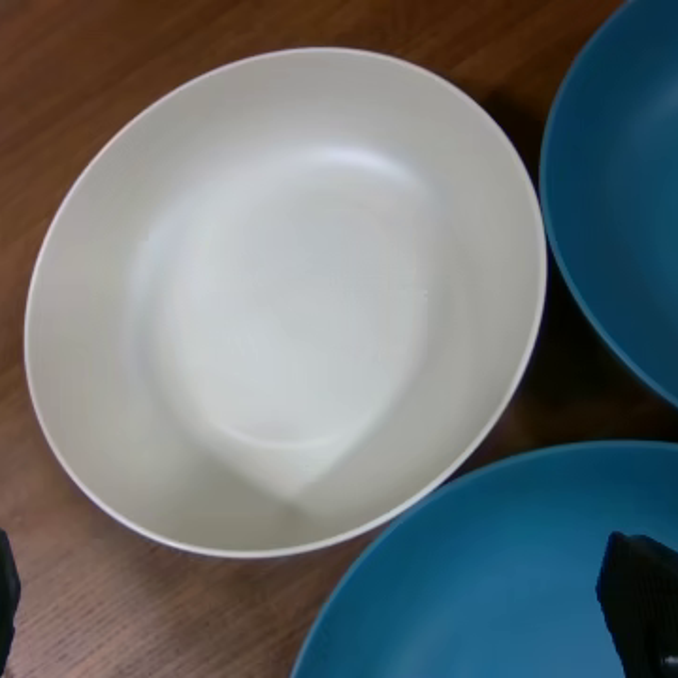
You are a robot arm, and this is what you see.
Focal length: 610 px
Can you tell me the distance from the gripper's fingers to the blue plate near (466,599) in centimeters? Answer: ~13.3 cm
